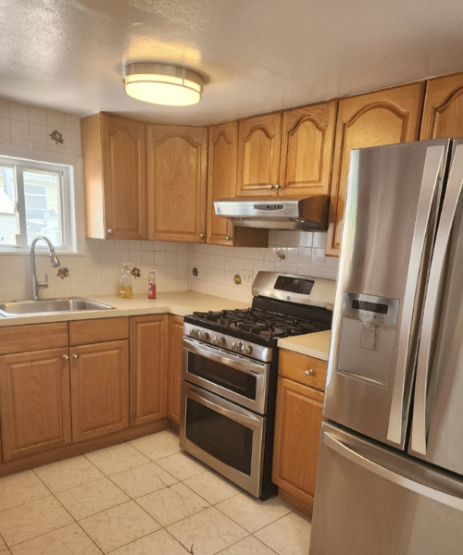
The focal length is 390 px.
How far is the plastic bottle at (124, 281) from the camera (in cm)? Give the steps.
Endpoints: (125, 263), (125, 298)
Real span ~ 26.7 cm
Apparent span = 298 - 263 = 35 px
Depth = focal length * real span / apparent span = 390 * 26.7 / 35 = 297.5 cm
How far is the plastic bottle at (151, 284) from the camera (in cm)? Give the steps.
Endpoints: (152, 270), (152, 299)
Real span ~ 21.7 cm
Apparent span = 299 - 270 = 29 px
Depth = focal length * real span / apparent span = 390 * 21.7 / 29 = 291.8 cm
